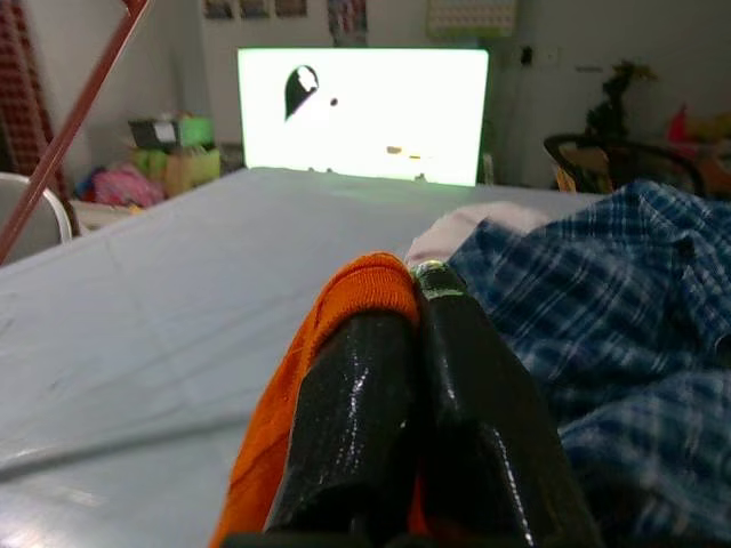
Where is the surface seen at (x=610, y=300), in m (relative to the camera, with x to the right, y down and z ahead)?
(0.108, 0.014, 0.203)

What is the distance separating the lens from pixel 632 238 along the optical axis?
0.28 m

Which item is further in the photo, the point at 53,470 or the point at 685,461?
the point at 53,470

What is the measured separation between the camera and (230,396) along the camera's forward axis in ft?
0.84

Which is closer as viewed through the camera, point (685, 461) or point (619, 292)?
point (685, 461)

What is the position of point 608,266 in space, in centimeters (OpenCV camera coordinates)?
(10.9, -0.1, 20.6)

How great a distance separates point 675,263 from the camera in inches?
8.69

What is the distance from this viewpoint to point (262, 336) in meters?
0.31

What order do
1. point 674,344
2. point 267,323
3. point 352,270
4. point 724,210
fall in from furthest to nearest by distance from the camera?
1. point 267,323
2. point 724,210
3. point 674,344
4. point 352,270

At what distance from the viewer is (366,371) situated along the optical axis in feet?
0.20

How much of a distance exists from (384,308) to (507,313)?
0.514 feet

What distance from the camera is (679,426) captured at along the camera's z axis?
6.33 inches

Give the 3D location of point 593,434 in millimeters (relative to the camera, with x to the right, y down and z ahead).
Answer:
(80, 58, 162)

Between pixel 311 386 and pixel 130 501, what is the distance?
0.590ft

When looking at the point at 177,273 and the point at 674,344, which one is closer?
the point at 674,344

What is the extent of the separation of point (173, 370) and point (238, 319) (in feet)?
0.22

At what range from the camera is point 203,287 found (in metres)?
0.37

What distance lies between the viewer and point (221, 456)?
218mm

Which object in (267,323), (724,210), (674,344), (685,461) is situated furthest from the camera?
(267,323)

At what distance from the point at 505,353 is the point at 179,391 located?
0.23 m

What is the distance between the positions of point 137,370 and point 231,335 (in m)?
0.06

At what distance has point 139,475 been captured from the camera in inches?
8.10

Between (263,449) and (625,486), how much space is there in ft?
0.42
